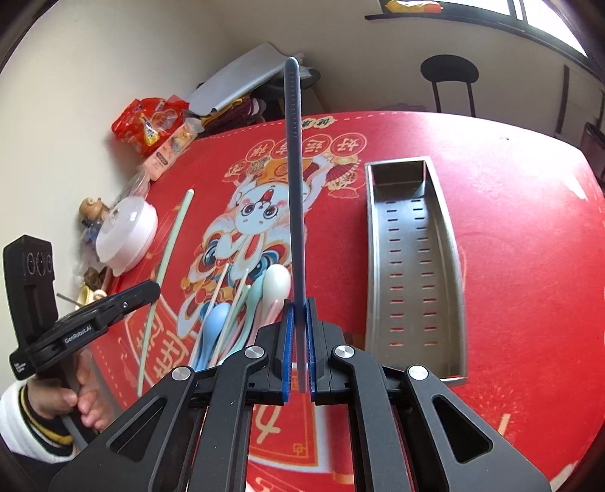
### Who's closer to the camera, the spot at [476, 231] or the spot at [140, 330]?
the spot at [476, 231]

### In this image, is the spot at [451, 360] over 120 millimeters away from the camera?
yes

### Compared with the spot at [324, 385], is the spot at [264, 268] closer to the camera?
no

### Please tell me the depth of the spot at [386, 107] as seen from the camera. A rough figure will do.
1003 millimeters

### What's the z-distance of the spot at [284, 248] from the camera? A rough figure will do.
339 millimeters

